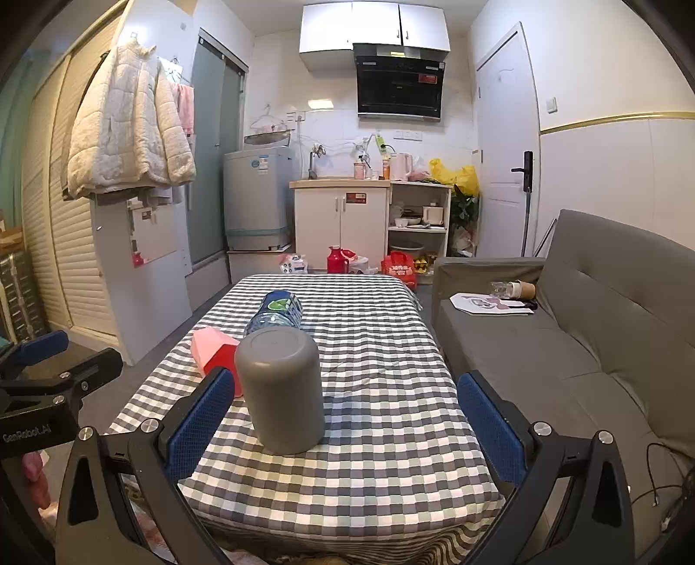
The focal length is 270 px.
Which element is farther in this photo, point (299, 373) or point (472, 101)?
point (472, 101)

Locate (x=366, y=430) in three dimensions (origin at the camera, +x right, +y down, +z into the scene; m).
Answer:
(0.018, 0.135, 0.236)

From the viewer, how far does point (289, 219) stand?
2.085 metres

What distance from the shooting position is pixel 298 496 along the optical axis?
165 mm

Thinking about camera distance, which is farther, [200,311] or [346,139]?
[346,139]

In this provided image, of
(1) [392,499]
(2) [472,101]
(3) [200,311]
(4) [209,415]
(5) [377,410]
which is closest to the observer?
(4) [209,415]

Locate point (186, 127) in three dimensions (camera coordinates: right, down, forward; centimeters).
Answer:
(-91.6, -93.2, 110.5)

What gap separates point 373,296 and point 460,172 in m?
1.858

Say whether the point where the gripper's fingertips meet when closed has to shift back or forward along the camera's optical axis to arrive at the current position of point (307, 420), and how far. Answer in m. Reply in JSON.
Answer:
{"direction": "forward", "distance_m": 0.074}

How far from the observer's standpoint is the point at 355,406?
10.58 inches

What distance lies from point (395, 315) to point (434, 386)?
0.196 metres

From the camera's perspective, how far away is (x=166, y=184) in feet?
3.127

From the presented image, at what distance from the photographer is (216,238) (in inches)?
75.62

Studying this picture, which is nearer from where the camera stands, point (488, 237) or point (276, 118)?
point (488, 237)

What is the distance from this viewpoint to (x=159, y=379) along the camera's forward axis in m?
0.278

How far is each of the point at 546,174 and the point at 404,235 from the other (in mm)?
1270

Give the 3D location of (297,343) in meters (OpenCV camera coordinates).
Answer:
(-0.039, 0.040, 0.204)

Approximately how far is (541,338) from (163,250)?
183.0cm

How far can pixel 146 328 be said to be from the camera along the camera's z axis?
1121 millimetres

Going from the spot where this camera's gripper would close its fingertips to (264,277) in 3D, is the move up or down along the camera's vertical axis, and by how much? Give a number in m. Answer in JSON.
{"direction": "up", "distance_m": 0.074}

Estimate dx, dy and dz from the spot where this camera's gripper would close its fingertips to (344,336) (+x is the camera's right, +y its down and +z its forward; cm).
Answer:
(-0.6, 3.1, 27.6)

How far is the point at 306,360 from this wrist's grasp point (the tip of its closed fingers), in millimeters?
72

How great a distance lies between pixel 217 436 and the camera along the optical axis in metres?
0.216

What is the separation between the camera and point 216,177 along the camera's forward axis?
5.914ft

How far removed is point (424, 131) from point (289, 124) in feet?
4.014

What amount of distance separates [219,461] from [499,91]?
2334 millimetres

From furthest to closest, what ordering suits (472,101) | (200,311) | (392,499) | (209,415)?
(472,101) → (200,311) → (392,499) → (209,415)
